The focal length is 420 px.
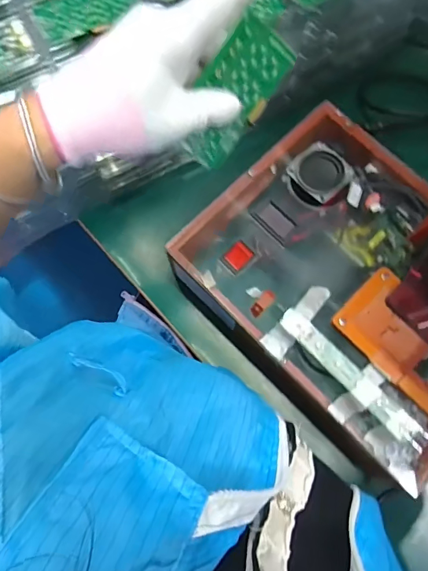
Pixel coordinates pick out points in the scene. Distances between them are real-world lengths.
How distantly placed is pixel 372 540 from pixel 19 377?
0.239m

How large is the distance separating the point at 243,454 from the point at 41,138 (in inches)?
8.75

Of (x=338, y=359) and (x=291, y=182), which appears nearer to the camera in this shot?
(x=338, y=359)

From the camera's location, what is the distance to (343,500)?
28.8 centimetres

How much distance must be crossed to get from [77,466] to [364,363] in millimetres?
270

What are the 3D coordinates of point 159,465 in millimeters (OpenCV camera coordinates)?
(-26, 84, 194)

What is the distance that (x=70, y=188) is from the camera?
1.514 ft

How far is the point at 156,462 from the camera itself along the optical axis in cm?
19.4

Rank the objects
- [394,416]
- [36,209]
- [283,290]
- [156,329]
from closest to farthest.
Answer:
[394,416]
[283,290]
[36,209]
[156,329]

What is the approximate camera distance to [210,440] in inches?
9.71

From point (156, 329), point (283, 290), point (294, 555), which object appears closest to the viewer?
point (294, 555)

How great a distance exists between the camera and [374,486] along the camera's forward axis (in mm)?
413

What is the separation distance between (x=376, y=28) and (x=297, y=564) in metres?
0.510

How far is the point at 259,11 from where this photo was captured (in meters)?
0.390

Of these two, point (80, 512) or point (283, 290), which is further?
point (283, 290)

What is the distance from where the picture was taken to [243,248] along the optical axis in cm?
39.2

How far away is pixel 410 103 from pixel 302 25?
19.6cm

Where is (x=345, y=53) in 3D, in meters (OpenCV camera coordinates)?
(0.148, -0.262, 0.470)

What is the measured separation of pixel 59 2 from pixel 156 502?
0.444 m

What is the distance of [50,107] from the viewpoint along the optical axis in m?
0.237

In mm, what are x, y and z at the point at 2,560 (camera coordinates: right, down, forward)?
(-74, 97, 146)

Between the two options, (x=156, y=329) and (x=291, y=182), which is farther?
(x=156, y=329)

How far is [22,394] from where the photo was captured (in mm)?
200
